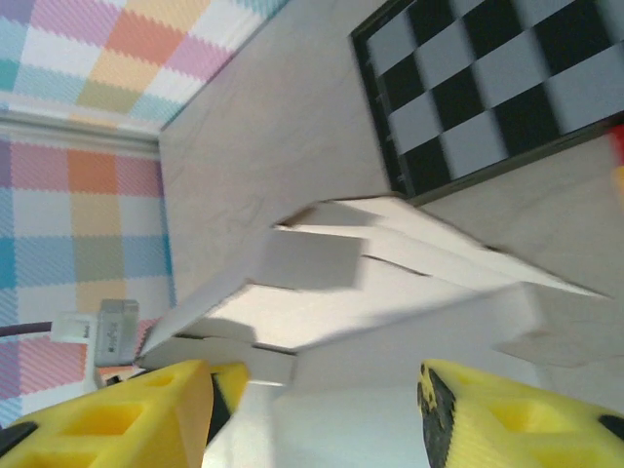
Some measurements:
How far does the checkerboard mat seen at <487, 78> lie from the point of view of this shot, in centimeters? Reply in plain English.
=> The estimated depth of the checkerboard mat seen at <487, 78> from the camera is 28cm.
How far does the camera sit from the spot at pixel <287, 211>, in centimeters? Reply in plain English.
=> The camera is separated from the spot at pixel <287, 211> by 51cm.
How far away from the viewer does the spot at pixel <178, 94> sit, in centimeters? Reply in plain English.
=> In this image, the depth of the spot at pixel <178, 94> is roughly 69cm.
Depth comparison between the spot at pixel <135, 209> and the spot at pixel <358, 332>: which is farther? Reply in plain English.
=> Comparing the spot at pixel <358, 332> and the spot at pixel <135, 209>, the more distant object is the spot at pixel <135, 209>.
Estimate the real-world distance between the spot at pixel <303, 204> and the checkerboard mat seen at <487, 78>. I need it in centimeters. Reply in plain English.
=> The straight-line distance between the spot at pixel <303, 204> and the checkerboard mat seen at <487, 78> is 26cm.
